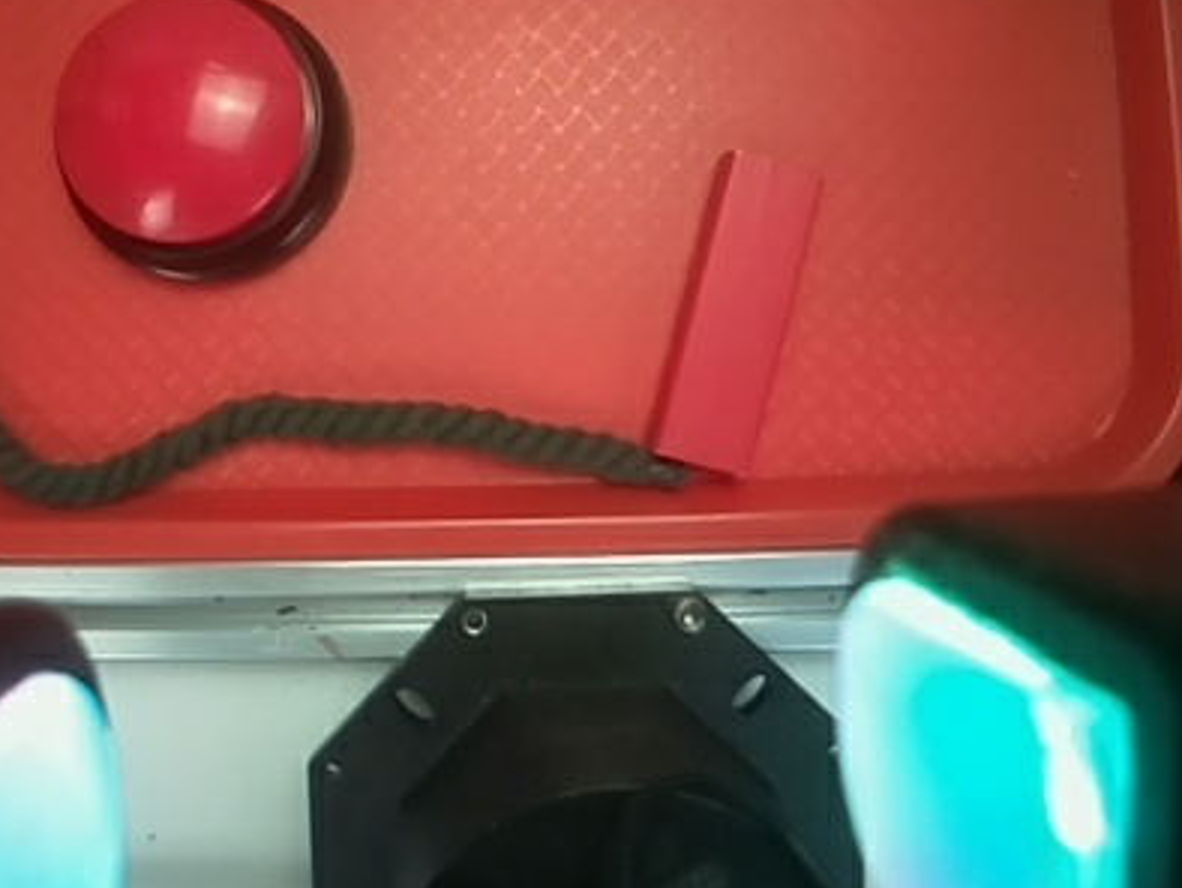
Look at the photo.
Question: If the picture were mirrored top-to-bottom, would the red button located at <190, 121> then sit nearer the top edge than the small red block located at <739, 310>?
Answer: no

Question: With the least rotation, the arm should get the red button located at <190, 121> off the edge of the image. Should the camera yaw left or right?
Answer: right

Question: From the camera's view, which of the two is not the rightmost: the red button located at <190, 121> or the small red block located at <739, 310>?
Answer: the red button

